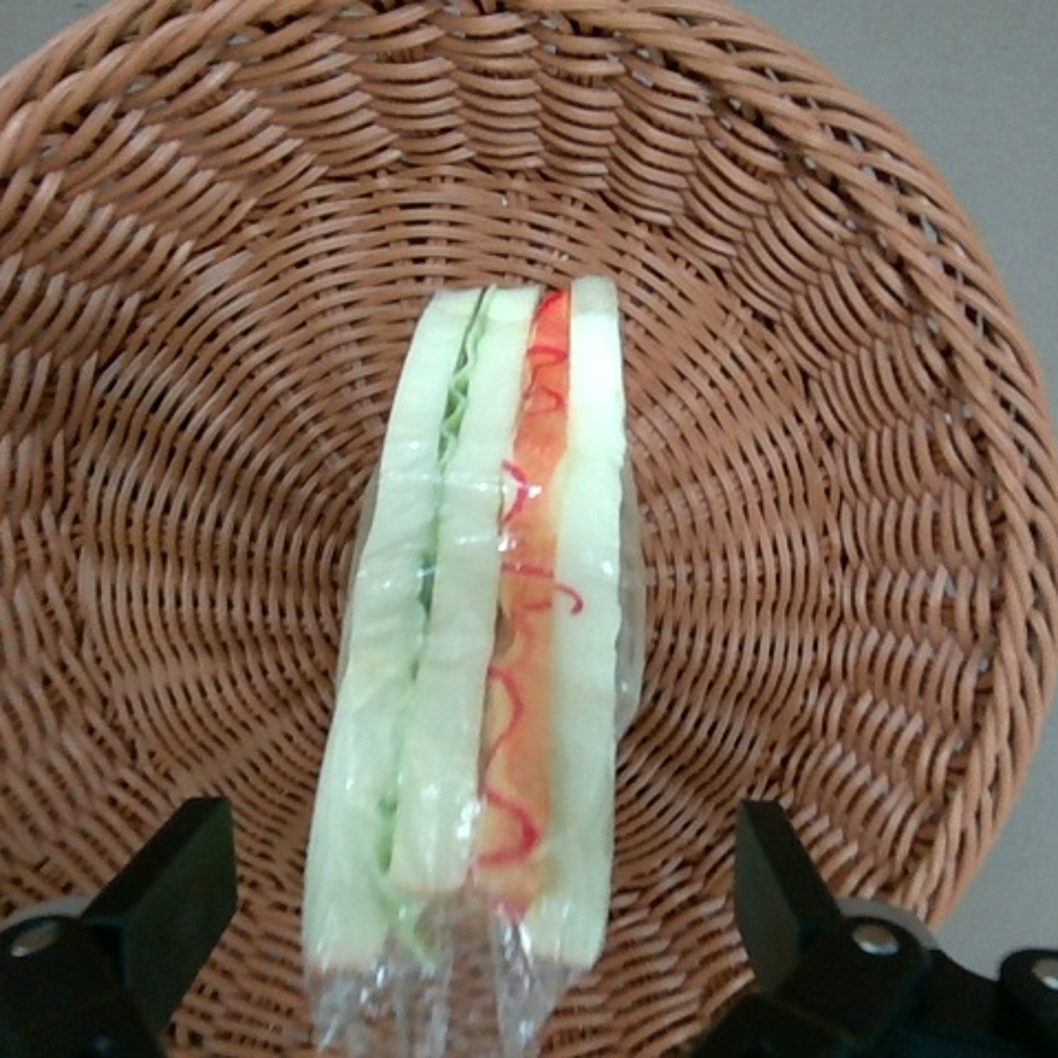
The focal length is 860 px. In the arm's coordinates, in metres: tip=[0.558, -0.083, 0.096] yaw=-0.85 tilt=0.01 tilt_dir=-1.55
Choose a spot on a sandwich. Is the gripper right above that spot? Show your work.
Sandwich: pixel (486, 662)
Spot straight below the gripper: (491, 814)
Offset right in the image ~ 0.001 m
Offset up in the image ~ 0.034 m
Image right, in the arm's axes = (cos(yaw), sin(yaw)) = (cos(-0.85), sin(-0.85)) = (0.660, -0.751)
Image up, in the arm's axes = (-sin(yaw), cos(yaw)) = (0.751, 0.660)
Move = offset right * image right + offset up * image up = 0.001 * (0.660, -0.751) + 0.034 * (0.751, 0.660) = (0.026, 0.022) m
Goal = tip + move = (0.558, -0.083) + (0.026, 0.022) = (0.584, -0.061) m
Distance to move = sqrt(0.026**2 + 0.022**2) = 0.034 m
Lined up (within 0.02 m)? 0.034 >= 0.02, so no
